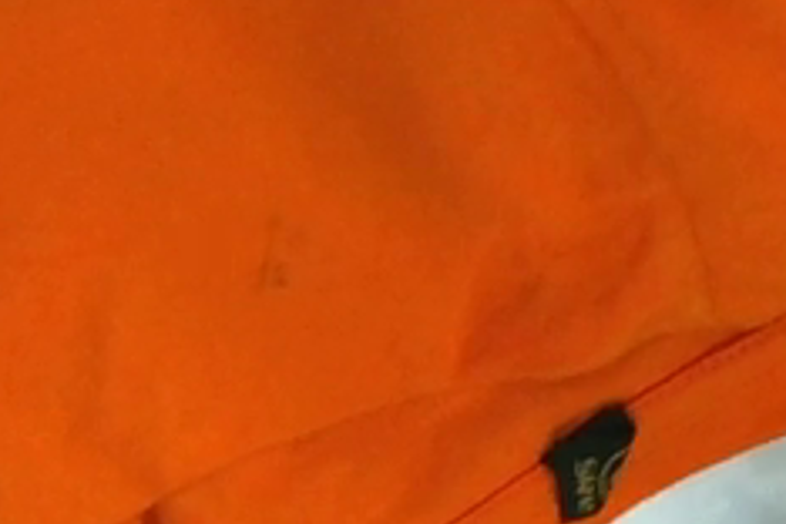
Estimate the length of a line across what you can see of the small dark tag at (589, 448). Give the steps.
Real size ≈ 2.0 cm
Endpoints: (558, 511), (609, 409)
Size in pixels = √((609 − 558)² + (511 − 409)²) = 114 px
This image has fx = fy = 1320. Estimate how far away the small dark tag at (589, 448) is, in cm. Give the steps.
Distance from the camera = focal length × real size / size in pixels = 1320 × 2.0 / 114 = 23.2 cm
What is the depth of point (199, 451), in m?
0.220
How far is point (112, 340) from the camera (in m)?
0.209
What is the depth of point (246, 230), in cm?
20.6
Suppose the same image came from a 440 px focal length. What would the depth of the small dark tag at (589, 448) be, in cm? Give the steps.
Distance from the camera = focal length × real size / size in pixels = 440 × 2.0 / 114 = 7.7 cm
